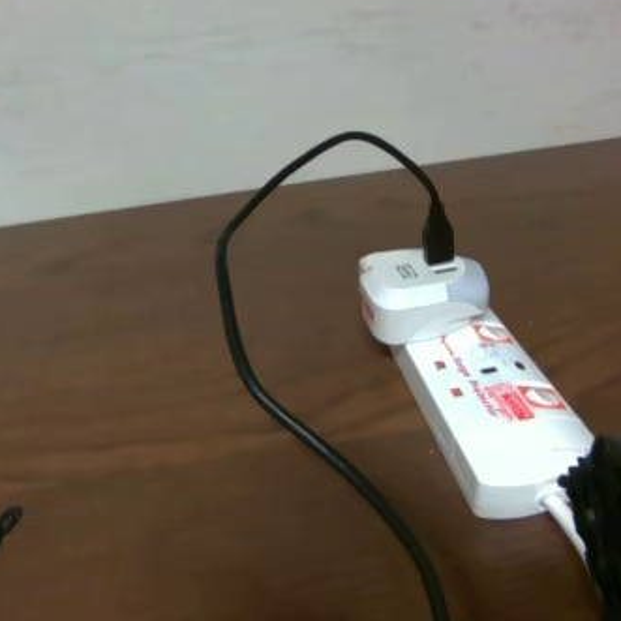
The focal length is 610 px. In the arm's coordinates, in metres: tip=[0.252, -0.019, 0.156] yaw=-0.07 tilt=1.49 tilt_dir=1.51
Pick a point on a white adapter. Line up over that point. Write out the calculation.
White adapter: pixel (419, 293)
Spot straight below the gripper: below the image
Error right in the image: about 0.075 m
Error up in the image: about 0.226 m
Image right, in the arm's axes = (cos(yaw), sin(yaw)) = (cos(-0.07), sin(-0.07)) = (0.998, -0.070)
Image up, in the arm's axes = (-sin(yaw), cos(yaw)) = (0.070, 0.998)
Move = error right * image right + error up * image up = 0.075 * (0.998, -0.070) + 0.226 * (0.070, 0.998) = (0.091, 0.220) m
New position = tip + move = (0.252, -0.019) + (0.091, 0.220) = (0.343, 0.201) m
Distance to move = sqrt(0.091^2 + 0.220^2) = 0.238 m
Already lined up (within 0.02 m)? 0.238 >= 0.02, so no
